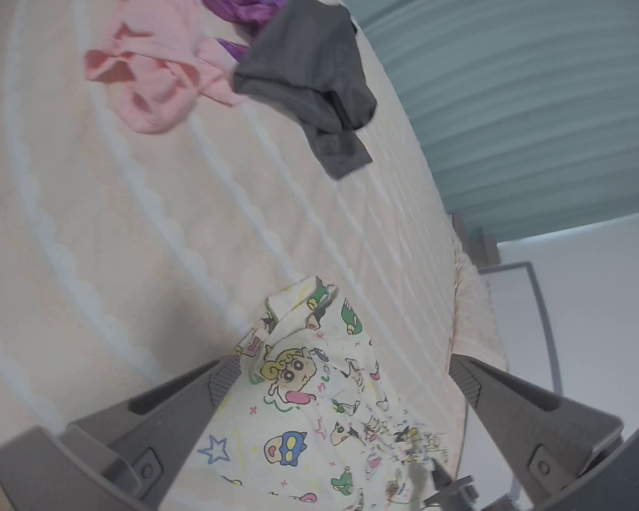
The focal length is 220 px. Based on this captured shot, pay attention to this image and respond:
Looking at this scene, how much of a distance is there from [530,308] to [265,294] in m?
1.40

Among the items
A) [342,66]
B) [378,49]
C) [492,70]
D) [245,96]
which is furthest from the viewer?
[378,49]

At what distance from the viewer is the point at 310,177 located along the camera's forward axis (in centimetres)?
29.5

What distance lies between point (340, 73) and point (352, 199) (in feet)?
0.70

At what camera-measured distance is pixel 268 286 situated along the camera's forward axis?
0.22m

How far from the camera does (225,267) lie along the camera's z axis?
188 millimetres

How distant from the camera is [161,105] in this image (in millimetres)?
140

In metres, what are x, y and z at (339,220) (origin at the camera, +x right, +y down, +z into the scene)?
(0.030, -0.052, 0.325)

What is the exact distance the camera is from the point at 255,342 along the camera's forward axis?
190mm

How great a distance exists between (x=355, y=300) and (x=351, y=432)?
18.1 centimetres

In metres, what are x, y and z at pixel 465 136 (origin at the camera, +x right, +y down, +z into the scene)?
(0.891, -0.750, 1.095)

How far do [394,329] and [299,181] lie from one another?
313 millimetres

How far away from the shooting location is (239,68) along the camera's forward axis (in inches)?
7.92

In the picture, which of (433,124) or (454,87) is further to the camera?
(433,124)

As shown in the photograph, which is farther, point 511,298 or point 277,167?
point 511,298

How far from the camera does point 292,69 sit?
241mm

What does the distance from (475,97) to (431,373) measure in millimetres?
1443

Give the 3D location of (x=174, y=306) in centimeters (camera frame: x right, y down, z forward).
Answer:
(-10.9, 3.8, 15.0)

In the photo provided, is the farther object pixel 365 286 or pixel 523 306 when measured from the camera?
pixel 523 306

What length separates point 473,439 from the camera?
0.62 m

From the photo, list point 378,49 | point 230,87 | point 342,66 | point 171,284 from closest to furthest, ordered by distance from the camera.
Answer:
point 171,284
point 230,87
point 342,66
point 378,49

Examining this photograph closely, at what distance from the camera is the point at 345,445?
0.23m

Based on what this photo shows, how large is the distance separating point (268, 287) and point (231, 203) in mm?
88
